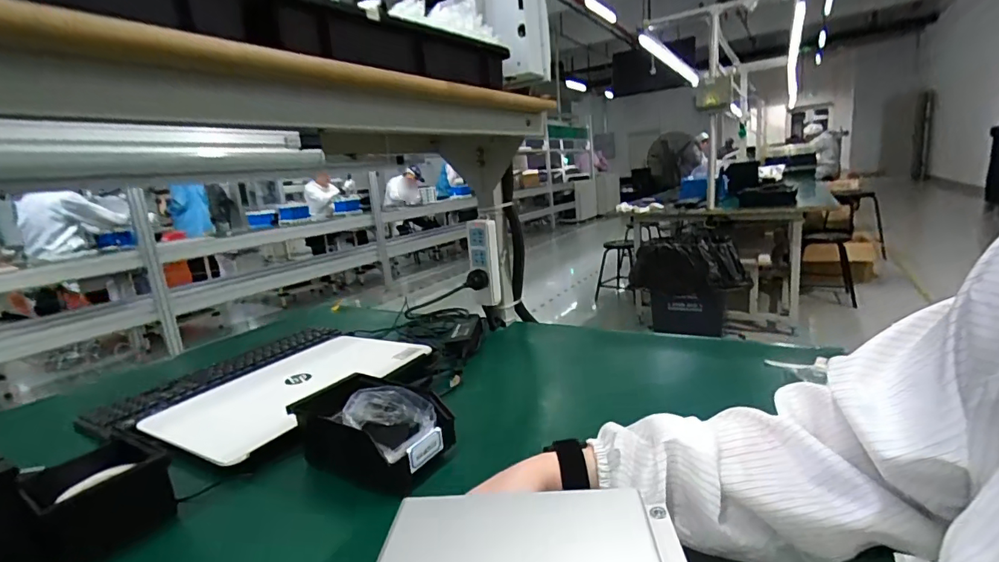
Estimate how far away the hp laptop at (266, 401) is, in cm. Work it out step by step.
Endpoints: (176, 448), (413, 343)
Actual size ≈ 42.5 cm
Size in pixels = √((413 - 176)² + (448 - 343)²) = 259 px
Focal length ≈ 480 px
Depth = focal length · actual size / size in pixels = 480 · 42.5 / 259 = 78.8 cm
